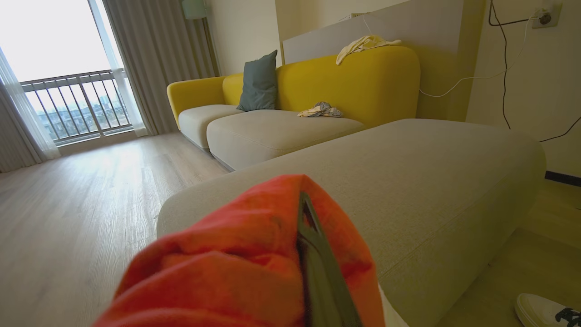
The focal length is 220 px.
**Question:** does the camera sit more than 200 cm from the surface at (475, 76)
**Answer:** no

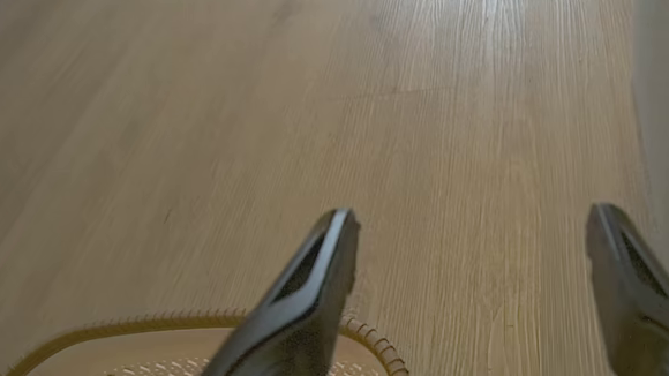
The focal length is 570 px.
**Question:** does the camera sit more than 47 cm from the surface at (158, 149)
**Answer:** yes

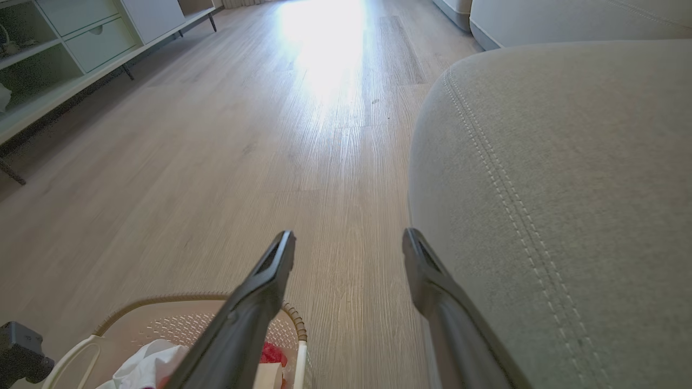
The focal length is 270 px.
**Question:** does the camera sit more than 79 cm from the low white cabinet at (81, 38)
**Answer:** yes

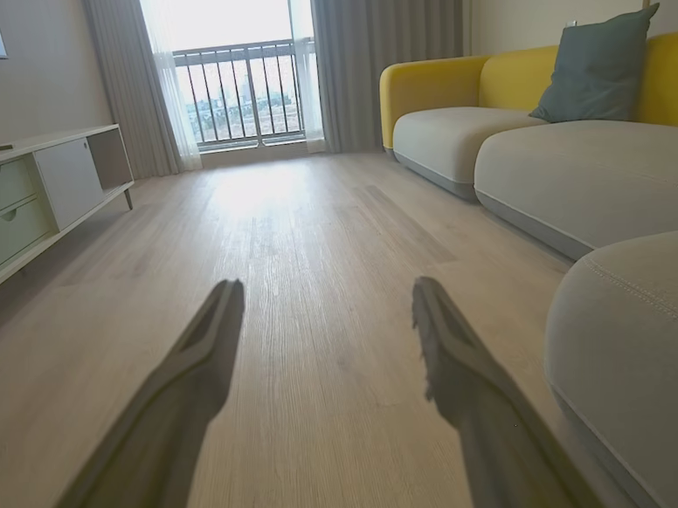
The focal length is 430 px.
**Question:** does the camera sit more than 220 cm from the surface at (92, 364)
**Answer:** no

